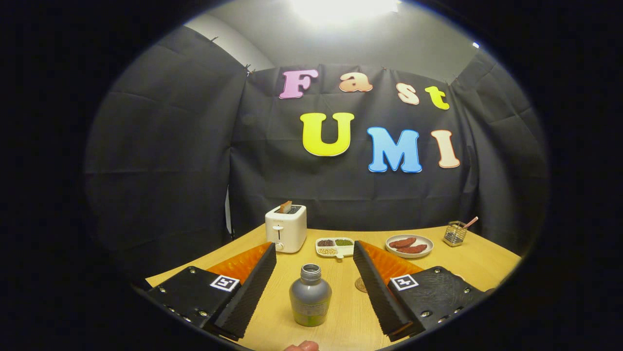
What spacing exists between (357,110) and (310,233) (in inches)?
33.26

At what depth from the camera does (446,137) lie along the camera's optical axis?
0.76 m

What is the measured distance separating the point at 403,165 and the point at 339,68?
930 millimetres

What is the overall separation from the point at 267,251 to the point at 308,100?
1.03 m

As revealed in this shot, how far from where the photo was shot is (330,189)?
84.6 cm

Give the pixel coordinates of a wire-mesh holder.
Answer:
[454,233]

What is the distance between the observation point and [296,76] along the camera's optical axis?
3.036 ft

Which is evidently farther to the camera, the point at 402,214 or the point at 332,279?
the point at 402,214

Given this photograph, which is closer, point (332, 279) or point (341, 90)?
point (332, 279)

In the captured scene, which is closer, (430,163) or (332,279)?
(332,279)

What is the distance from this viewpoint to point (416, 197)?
0.79 m

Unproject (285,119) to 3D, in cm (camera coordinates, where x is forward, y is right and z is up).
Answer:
(90.1, -19.2, 44.2)

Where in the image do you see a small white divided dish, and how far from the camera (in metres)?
[335, 247], 0.541 metres

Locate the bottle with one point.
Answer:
(310, 295)

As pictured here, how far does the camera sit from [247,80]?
953 mm

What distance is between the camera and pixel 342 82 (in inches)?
35.03

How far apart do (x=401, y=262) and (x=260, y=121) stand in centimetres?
106.2

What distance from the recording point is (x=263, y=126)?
0.91 meters

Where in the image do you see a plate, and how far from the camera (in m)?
(409,245), 0.497 m

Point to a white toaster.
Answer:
(286, 228)

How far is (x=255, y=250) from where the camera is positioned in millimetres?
126

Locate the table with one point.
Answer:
(486,265)

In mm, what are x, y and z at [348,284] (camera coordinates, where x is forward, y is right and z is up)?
(332, 83, -310)
